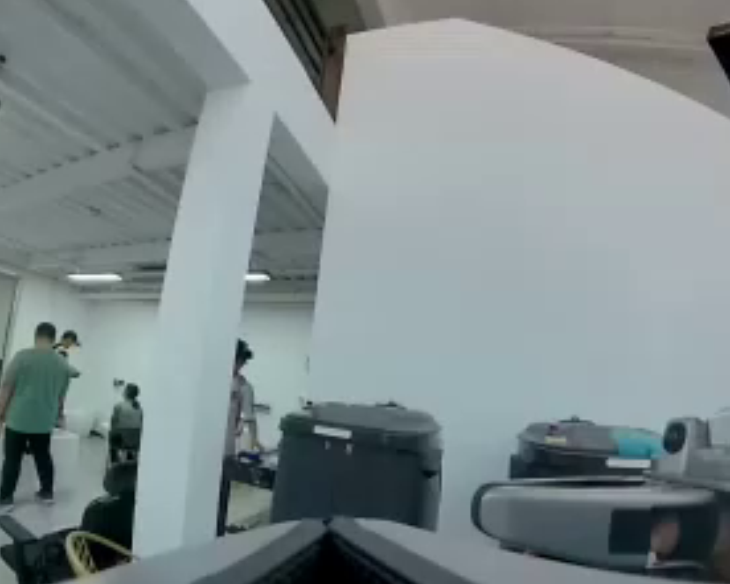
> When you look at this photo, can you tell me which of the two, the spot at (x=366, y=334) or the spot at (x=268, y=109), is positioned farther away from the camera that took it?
the spot at (x=366, y=334)
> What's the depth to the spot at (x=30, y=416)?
2.57 m
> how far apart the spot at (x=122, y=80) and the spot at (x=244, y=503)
3.30 m
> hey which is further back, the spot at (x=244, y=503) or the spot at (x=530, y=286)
the spot at (x=244, y=503)
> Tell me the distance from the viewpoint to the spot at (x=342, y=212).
2.38 m
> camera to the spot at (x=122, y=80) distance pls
1.83 m
